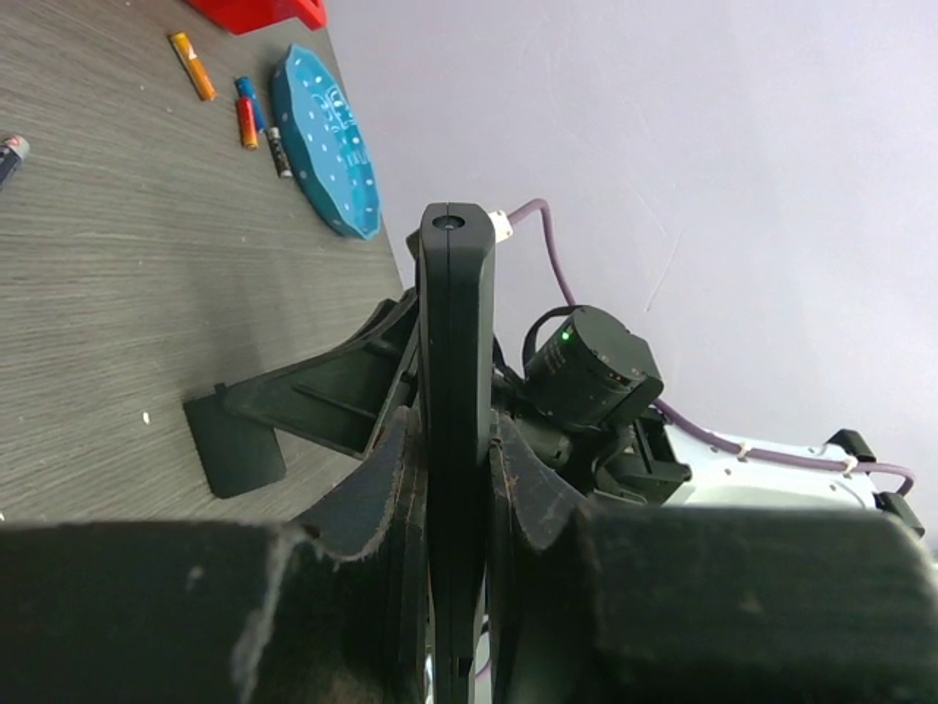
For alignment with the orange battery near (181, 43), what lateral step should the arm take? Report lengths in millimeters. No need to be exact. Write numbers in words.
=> left one hundred eighty-seven millimetres
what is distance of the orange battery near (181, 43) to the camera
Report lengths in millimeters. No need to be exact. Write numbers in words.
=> three hundred seventy-nine millimetres
